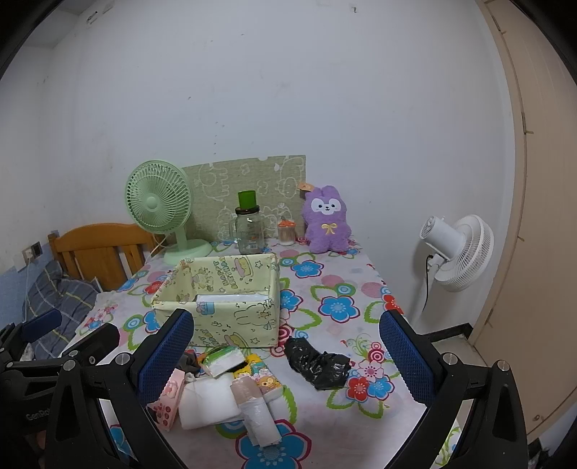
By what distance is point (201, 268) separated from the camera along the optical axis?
43.1 centimetres

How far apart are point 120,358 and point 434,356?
122 mm

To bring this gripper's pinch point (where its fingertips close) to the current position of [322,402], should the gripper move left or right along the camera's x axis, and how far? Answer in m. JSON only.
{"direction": "right", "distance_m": 0.044}

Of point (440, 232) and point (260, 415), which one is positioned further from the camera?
point (440, 232)

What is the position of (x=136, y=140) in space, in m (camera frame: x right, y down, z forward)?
(-0.582, -0.414, 0.641)

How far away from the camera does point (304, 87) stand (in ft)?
1.943

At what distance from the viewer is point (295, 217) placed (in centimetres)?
76.7

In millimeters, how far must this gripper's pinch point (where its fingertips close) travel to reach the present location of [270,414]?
176

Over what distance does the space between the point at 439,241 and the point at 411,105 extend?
0.501 m

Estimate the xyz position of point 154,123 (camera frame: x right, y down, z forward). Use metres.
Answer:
(-0.489, -0.460, 0.621)

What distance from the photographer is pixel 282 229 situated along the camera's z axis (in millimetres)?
689

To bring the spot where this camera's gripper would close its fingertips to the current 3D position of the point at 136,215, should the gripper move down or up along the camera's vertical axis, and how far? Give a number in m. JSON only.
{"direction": "up", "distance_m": 0.128}

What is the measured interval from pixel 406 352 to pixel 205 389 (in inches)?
9.96

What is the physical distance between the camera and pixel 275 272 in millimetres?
371

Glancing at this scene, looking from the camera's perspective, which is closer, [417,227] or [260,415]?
[260,415]

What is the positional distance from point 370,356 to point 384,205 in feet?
1.959

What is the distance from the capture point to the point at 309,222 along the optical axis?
66.8cm

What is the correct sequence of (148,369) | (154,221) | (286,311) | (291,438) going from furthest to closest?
1. (154,221)
2. (286,311)
3. (291,438)
4. (148,369)

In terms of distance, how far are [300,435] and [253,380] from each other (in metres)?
0.093

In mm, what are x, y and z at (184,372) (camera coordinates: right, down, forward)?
(-135, 165, 236)

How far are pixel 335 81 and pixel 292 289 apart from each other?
2.204ft

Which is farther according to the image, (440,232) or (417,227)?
(417,227)

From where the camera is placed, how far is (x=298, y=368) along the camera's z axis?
0.273 meters

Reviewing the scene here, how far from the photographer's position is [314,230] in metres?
0.645

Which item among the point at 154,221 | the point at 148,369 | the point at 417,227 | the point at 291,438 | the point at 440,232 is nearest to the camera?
the point at 148,369

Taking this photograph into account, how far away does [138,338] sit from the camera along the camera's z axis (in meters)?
0.335

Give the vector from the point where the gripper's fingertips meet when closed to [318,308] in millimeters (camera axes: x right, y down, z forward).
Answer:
(60, 83, 289)
